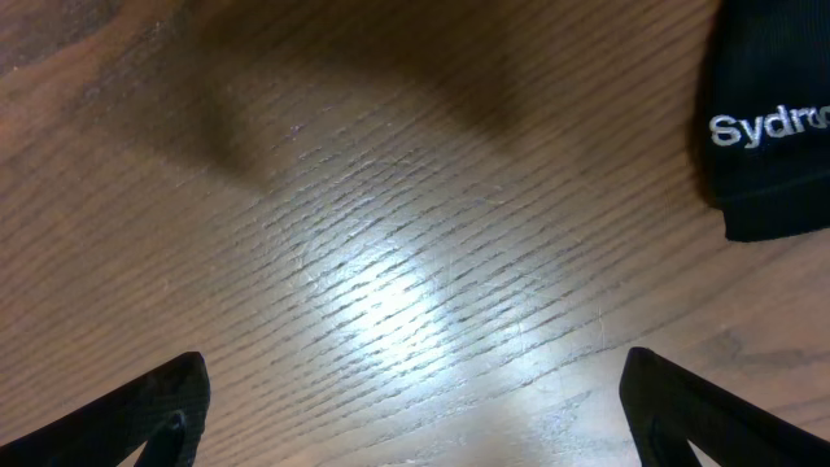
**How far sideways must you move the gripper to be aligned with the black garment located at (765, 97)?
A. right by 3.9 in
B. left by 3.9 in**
A

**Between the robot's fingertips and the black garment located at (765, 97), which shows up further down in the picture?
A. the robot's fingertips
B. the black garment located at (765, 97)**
A

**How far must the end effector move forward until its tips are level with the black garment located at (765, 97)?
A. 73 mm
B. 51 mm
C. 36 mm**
B

